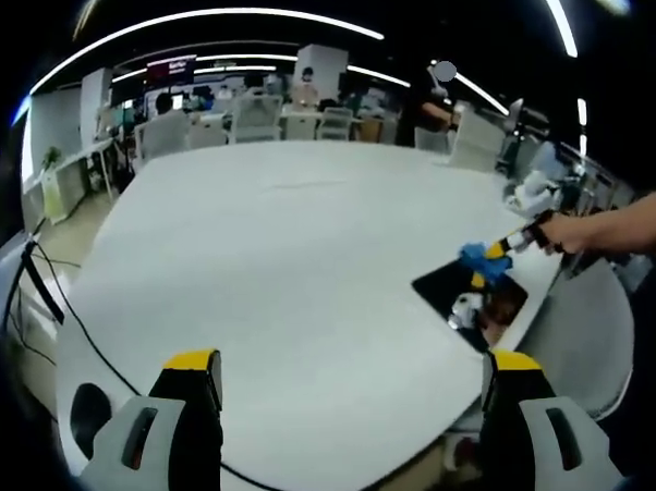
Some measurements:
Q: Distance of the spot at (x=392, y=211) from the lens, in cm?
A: Approximately 53.4 cm
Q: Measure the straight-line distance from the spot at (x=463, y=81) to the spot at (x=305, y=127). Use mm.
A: Approximately 3381 mm
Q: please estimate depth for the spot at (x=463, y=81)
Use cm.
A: Approximately 310.0 cm
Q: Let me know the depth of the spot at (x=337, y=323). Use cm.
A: Approximately 26.6 cm
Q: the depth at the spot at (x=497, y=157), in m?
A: Approximately 1.305 m
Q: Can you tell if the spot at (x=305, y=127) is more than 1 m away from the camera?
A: Yep
